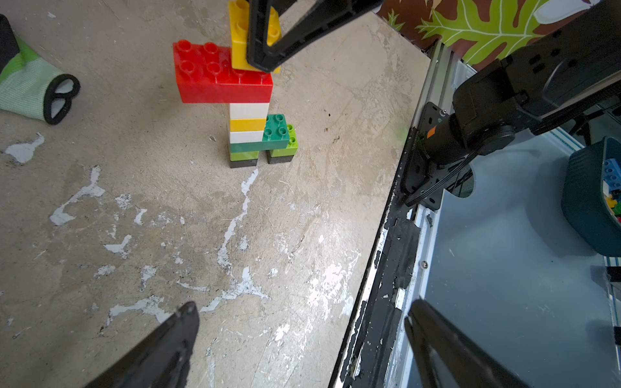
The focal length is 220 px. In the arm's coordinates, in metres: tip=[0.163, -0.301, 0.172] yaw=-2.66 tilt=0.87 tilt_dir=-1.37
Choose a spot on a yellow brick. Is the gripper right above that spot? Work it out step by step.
Yellow brick: at (249, 124)
Going straight down, the gripper lands at: (263, 291)
Offset right in the image ≈ -0.032 m
Offset up in the image ≈ 0.133 m
Image right, in the arm's axes = (cos(yaw), sin(yaw)) = (cos(-2.66), sin(-2.66)) = (-0.886, -0.463)
Image up, in the arm's axes = (-sin(yaw), cos(yaw)) = (0.463, -0.886)
Move = offset right * image right + offset up * image up = -0.032 * (-0.886, -0.463) + 0.133 * (0.463, -0.886) = (0.090, -0.103) m
New position = tip + move = (0.163, -0.301) + (0.090, -0.103) = (0.253, -0.404) m
Length of the move = sqrt(0.090^2 + (-0.103)^2) = 0.137 m
Lined up (within 0.02 m)? 0.137 >= 0.02, so no
